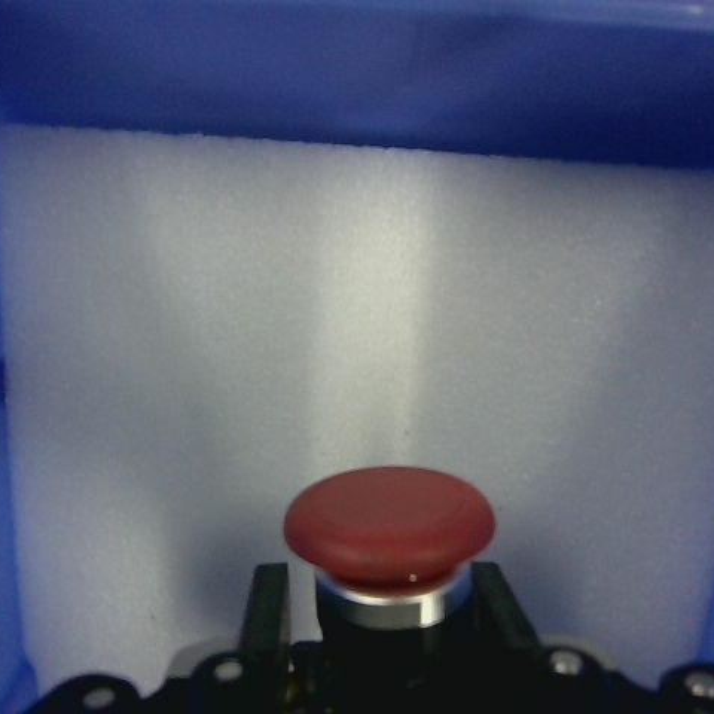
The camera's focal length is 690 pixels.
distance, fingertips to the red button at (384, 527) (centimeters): 3.5
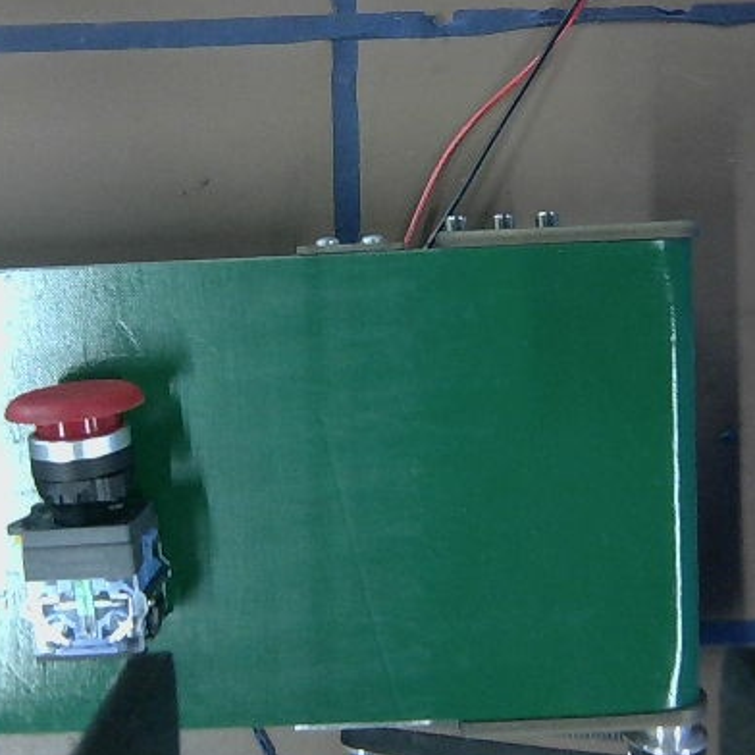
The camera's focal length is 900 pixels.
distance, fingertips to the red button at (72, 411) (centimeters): 15.6
